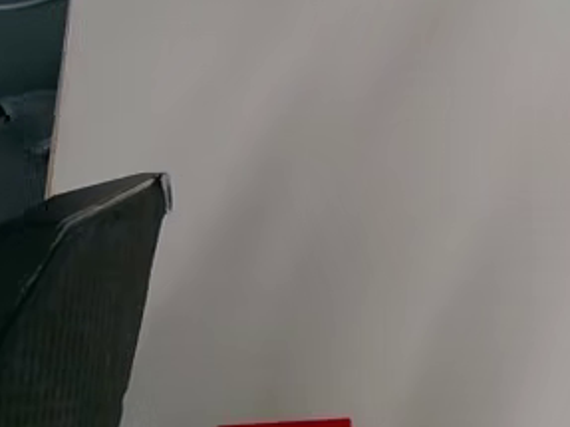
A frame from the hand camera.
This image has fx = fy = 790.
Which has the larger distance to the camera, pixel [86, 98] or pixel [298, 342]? Pixel [86, 98]
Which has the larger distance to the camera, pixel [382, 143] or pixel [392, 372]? Pixel [382, 143]
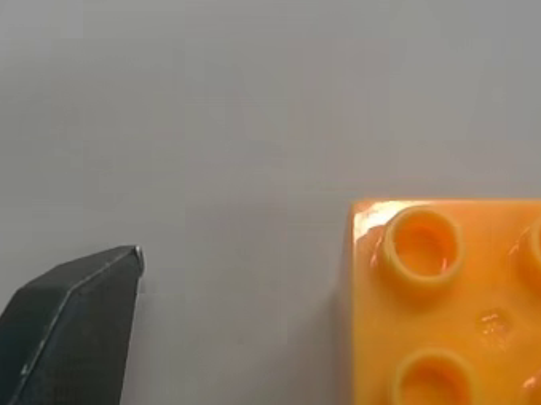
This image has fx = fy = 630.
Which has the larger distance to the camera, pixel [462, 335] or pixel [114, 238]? Pixel [114, 238]
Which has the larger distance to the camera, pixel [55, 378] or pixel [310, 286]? Pixel [310, 286]
